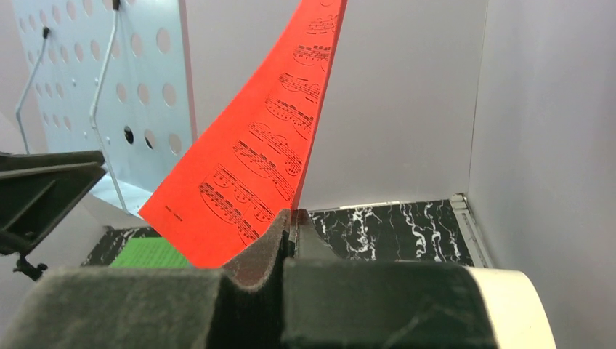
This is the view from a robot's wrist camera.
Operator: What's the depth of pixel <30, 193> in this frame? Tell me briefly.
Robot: Relative to the camera, pixel <30, 193> sits at a depth of 24.8 centimeters.
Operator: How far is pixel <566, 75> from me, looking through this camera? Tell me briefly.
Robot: Pixel <566, 75> sits 39.5 centimeters from the camera.
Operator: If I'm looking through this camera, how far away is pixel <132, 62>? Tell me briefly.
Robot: In camera coordinates, pixel <132, 62> has a depth of 29.2 centimeters.
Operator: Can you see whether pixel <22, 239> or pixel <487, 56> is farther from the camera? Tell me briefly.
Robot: Of the two, pixel <22, 239> and pixel <487, 56>, the farther is pixel <487, 56>.
